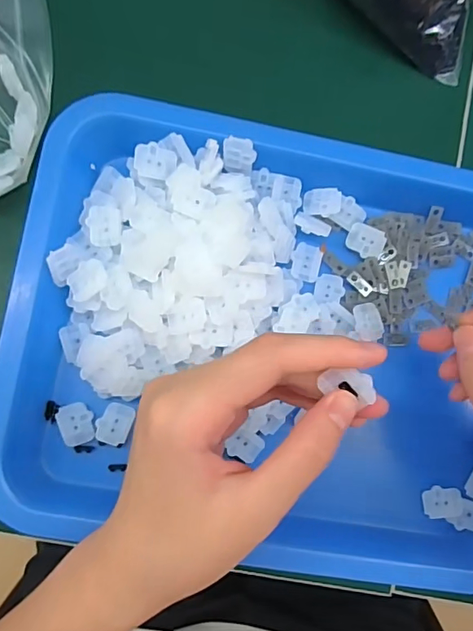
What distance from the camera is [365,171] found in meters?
0.295

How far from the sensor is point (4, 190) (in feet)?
0.915

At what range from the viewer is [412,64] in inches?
12.09

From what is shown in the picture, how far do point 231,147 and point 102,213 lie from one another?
0.250ft

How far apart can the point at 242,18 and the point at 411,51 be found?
105mm

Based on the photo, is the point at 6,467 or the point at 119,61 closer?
the point at 6,467

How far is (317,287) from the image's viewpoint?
272 mm

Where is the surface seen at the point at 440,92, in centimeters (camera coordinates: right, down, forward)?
(12.9, -13.9, 30.6)

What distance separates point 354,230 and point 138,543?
0.197m

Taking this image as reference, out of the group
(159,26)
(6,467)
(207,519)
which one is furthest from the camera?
(159,26)

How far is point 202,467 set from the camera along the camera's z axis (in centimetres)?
16.5

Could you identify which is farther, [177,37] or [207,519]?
[177,37]

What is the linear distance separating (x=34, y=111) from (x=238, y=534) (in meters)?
0.240

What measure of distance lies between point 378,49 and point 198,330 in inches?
8.54

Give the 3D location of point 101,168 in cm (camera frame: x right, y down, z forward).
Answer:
(-7.3, -7.9, 28.3)

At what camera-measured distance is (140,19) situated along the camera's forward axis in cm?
30.1

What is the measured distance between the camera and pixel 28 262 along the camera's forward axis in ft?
0.824

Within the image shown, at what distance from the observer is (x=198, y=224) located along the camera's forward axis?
245 millimetres

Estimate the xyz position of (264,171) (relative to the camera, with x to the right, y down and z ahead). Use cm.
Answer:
(1.7, -7.9, 27.7)

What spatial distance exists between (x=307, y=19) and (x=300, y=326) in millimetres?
201

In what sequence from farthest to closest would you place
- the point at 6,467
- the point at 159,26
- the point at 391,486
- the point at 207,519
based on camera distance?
the point at 159,26 > the point at 391,486 > the point at 6,467 > the point at 207,519

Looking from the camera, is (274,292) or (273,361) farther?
(274,292)

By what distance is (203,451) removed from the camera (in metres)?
0.164
